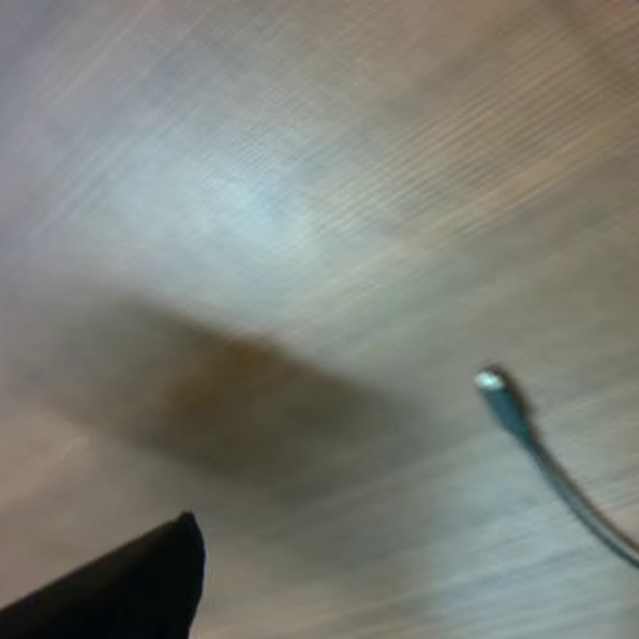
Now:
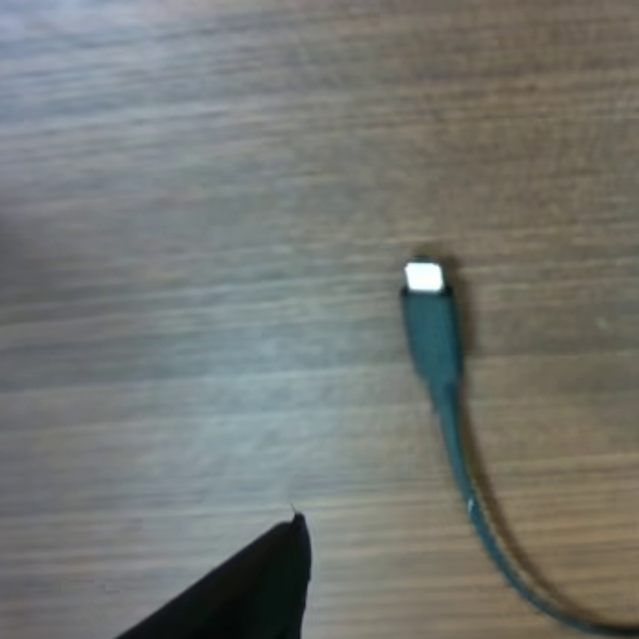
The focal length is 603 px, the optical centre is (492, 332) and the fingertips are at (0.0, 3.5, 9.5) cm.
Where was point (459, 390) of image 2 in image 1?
[531, 434]
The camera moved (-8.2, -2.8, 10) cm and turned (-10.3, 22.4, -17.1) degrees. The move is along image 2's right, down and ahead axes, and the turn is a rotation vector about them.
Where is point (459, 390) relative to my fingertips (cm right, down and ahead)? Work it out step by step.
Same point in image 1: (531, 434)
Lens distortion: small
Without the rotation = (531, 434) rotated by (10.3, -22.4, 17.1) degrees = (275, 298)
Shift in x = 275 - 459 = -184 px
Pixels from centre = 275 - 492 = -217 px
Depth = (focal length · move right - pixels from centre · move ahead) / shift = (603 · (-8.2) - (-217) · 10) / (-184) = (-4944.6 - (-2170)) / (-184) = -2774.6 / (-184) = 15.1 cm
Right of the camera = (x - centre x) · depth / focal length = (459 - 492) · 15.1 / 603 = -0.8 cm
Down from the camera = (y - centre y) · depth / focal length = (390 - 332) · 15.1 / 603 = 1.5 cm
From the fingertips = (right, down, depth) - fingertips = (-0.8, 1.5, 15.1) - (0.0, 3.5, 9.5) = (-0.8, -2.0, 5.6) cm
Would the fingertips close on that exact spot? no
